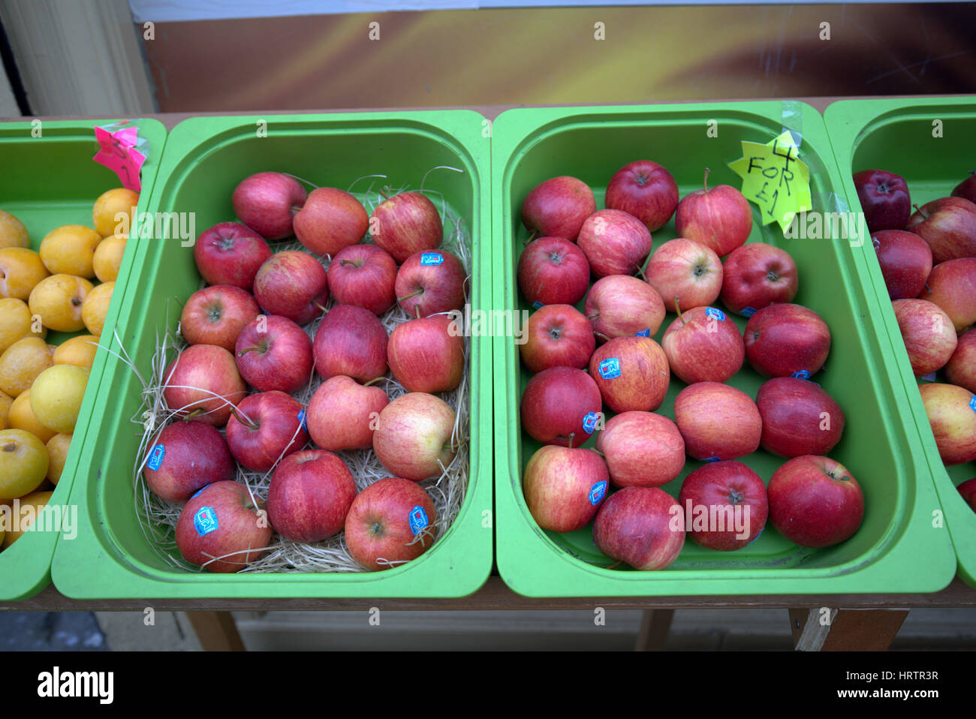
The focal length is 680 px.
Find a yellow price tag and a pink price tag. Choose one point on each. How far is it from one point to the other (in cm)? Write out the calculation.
Yellow price tag: at (775, 178), depth ≈ 65.7 cm
Pink price tag: at (121, 154), depth ≈ 66.6 cm
Gap across the image ≈ 63.6 cm
Depth gap = 66.6 − 65.7 = 0.9 cm
Total distance = √(gap across the image² + depth gap²) = √(63.6² + 0.9²) = 63.6 cm
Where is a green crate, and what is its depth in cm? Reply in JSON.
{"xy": [843, 374], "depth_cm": 58.5}
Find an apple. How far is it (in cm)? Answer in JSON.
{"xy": [815, 501], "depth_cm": 51.5}
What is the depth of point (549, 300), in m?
0.636
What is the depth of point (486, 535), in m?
0.485
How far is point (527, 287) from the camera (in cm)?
64.1
